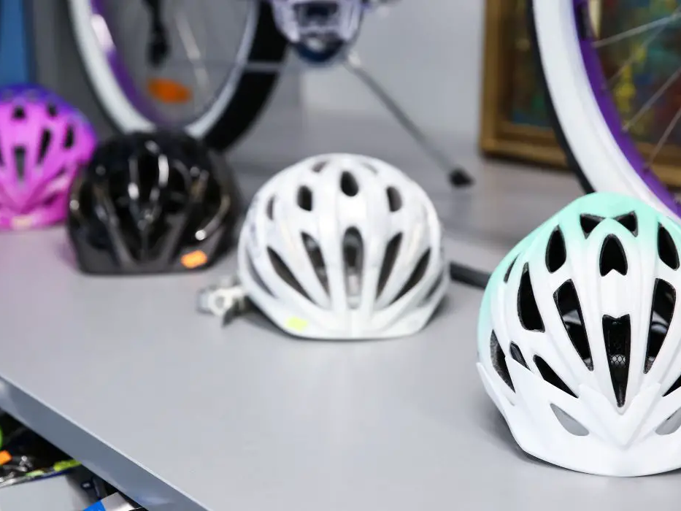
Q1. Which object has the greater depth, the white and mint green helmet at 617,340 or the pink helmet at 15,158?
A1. pink helmet

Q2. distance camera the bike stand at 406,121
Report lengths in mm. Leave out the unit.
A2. 1740

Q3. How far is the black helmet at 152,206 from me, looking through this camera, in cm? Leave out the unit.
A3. 145.3

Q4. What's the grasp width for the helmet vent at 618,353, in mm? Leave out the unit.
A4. 19

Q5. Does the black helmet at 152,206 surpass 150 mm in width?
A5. yes

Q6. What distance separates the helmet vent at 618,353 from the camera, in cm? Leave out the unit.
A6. 106.9

